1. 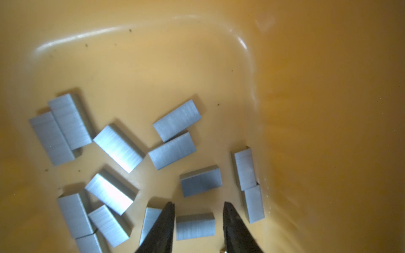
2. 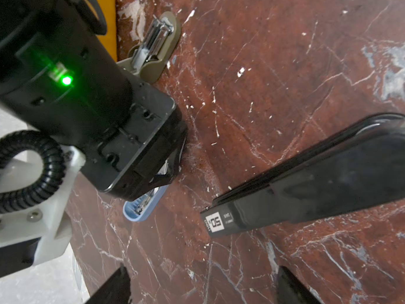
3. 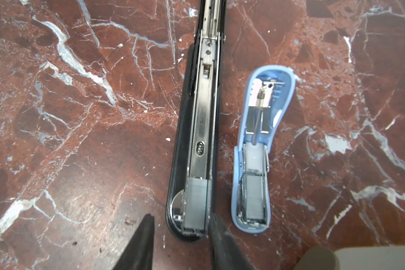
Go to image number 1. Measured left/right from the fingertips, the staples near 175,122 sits 1.2 cm left.
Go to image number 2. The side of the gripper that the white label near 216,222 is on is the right.
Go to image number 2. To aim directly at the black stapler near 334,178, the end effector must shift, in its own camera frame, up.
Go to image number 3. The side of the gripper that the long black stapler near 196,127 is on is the right.
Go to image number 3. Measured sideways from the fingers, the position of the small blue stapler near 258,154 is 6.0 cm right.
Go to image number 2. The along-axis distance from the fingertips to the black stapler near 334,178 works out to 1.5 cm.
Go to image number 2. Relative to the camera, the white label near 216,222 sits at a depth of 16.0 cm.
